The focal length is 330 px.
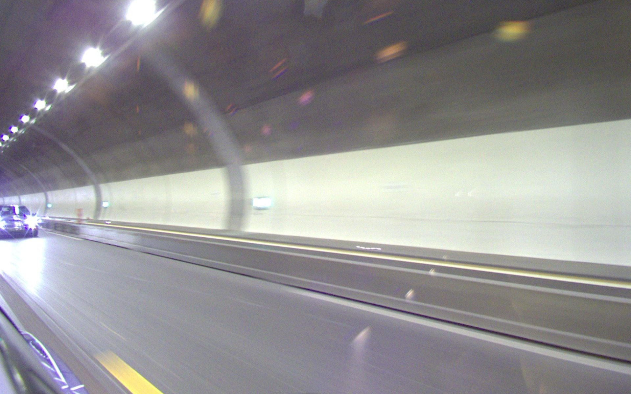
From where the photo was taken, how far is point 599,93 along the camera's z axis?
679 centimetres

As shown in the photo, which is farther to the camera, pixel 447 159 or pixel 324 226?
pixel 324 226

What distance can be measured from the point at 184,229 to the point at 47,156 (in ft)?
83.1

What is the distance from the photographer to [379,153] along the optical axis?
10.4m

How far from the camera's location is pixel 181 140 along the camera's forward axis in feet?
55.6

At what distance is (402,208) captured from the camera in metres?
10.0

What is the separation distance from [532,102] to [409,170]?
11.2 feet

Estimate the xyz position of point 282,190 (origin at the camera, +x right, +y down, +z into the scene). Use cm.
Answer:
(-118, -23, 1355)

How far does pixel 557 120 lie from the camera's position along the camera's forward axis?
7340 millimetres

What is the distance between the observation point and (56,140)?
26434 millimetres

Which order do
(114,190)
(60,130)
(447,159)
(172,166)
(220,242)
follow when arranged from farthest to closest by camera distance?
(114,190) → (60,130) → (172,166) → (220,242) → (447,159)

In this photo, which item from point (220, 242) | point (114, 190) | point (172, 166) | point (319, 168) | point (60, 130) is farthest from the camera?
point (114, 190)

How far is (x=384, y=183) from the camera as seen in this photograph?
10.5 meters

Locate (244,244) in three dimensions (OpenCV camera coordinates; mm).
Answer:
(-2197, 1576, 10944)

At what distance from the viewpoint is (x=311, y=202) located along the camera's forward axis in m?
12.5

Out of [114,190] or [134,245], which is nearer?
[134,245]

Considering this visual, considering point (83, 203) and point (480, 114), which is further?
point (83, 203)

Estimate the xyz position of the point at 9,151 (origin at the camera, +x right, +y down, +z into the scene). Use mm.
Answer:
(-32883, -4726, 35787)

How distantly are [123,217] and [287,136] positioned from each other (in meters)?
18.1

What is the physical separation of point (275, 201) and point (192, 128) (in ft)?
18.6

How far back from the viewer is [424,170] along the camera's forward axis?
9.58 metres

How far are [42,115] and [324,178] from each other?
70.0ft

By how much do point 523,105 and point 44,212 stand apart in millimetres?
51889
